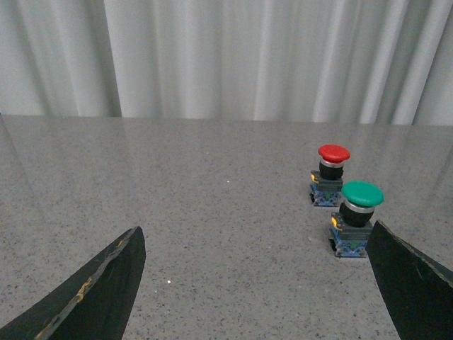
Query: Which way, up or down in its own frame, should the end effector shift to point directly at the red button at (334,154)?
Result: down
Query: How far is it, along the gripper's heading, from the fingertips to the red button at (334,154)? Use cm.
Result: 23.0 cm
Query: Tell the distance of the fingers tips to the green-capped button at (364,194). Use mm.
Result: 204 mm
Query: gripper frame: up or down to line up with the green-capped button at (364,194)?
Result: down
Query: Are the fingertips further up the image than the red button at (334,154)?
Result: no
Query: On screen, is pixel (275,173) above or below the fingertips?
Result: above
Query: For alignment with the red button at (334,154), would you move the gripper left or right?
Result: right
